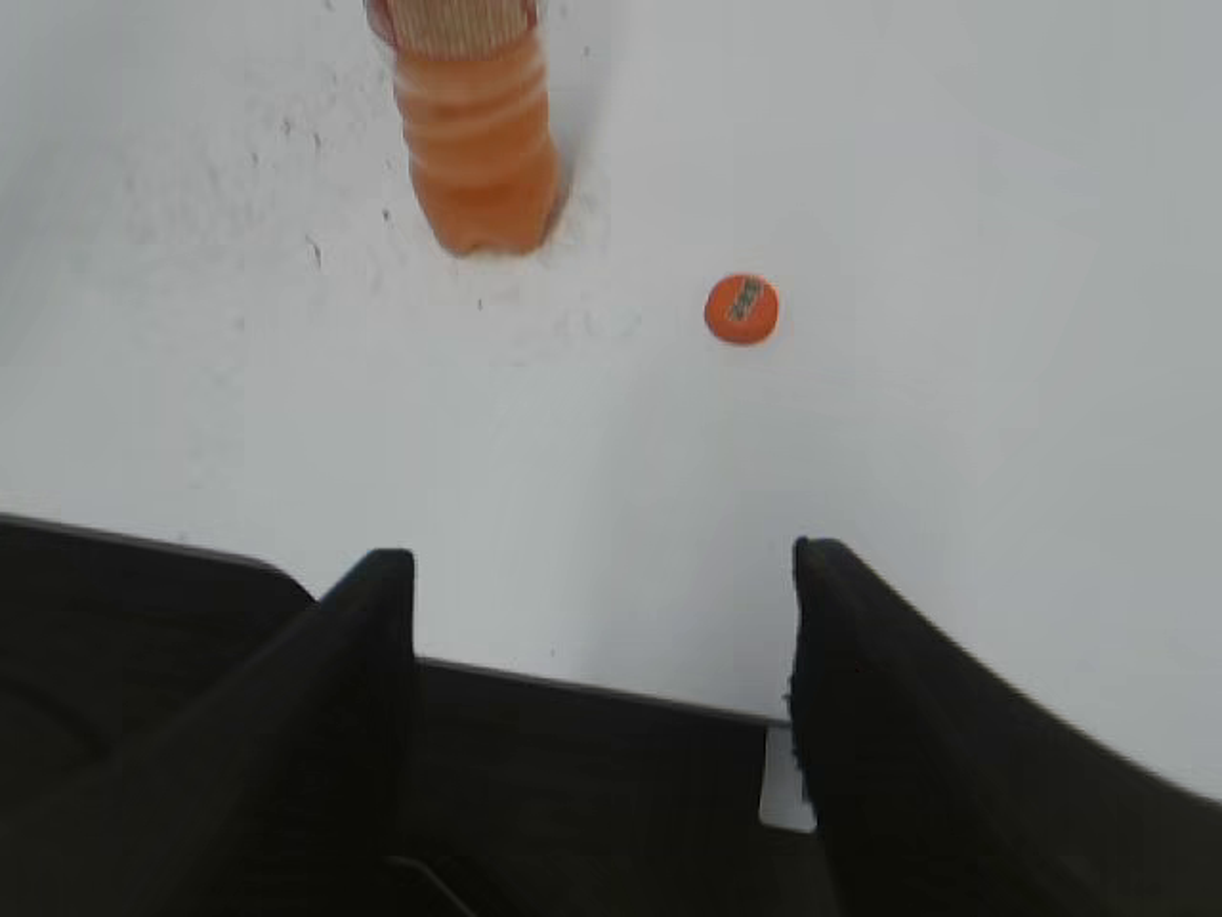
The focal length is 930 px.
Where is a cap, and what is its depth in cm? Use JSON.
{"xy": [739, 308], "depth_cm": 36.8}
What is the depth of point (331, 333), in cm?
37.3
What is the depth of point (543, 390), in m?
0.362
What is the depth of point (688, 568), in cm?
33.1
